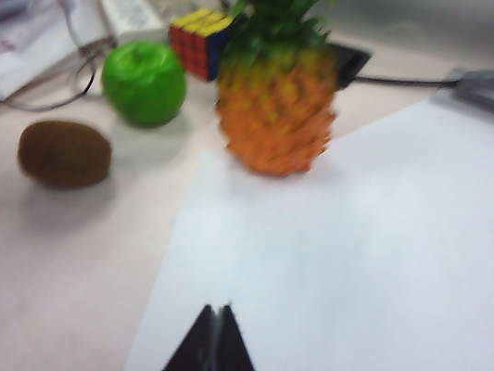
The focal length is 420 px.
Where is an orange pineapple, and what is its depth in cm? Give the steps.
Position in the image: (278, 74)
Edges: (227, 48), (332, 51)
Apparent size = √((332 − 227)² + (51 − 48)²) = 105 px
Physical size ≈ 7.8 cm
Depth = focal length × physical size ÷ apparent size = 420 × 7.8 ÷ 105 = 31.2 cm
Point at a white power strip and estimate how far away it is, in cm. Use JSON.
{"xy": [133, 20], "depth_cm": 50.8}
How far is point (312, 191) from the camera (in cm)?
35.2
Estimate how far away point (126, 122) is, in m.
0.421
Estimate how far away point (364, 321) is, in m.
0.264
